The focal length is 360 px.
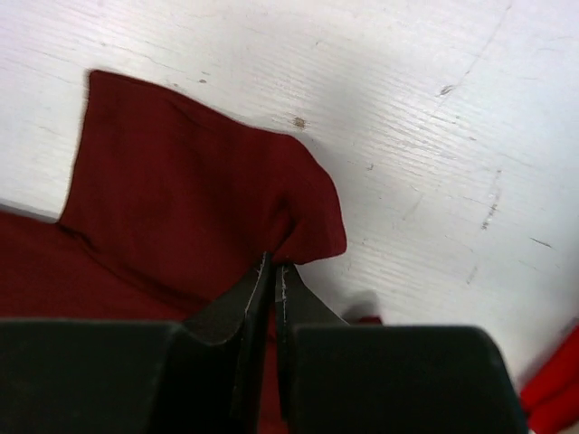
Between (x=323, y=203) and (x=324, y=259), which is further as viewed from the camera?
(x=324, y=259)

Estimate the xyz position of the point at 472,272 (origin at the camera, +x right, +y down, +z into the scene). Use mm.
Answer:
(103, 28, 198)

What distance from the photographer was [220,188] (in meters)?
0.200

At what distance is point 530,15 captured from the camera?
0.523 feet

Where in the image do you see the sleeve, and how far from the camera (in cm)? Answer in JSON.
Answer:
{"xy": [208, 194], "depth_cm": 20.1}

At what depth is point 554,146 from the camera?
0.571 ft

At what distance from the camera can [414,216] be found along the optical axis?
0.635 ft

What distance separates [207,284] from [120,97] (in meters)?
0.117

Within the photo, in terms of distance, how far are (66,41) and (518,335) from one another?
12.00 inches

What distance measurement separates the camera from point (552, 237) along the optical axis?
187 millimetres

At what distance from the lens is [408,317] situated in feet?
0.695

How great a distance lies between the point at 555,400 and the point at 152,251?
0.243m

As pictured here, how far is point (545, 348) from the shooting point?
20.7 cm

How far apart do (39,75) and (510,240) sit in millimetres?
277

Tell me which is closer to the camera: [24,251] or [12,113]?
[12,113]

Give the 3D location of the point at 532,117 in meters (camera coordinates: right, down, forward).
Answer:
(0.119, -0.051, 0.172)

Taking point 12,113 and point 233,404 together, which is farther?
point 12,113

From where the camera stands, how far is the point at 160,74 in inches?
7.41
